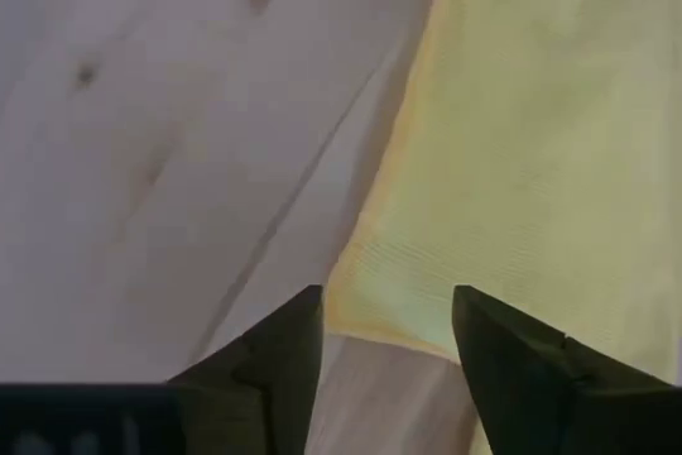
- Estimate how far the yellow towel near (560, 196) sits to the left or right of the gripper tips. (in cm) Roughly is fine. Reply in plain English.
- It's 8 centimetres right.
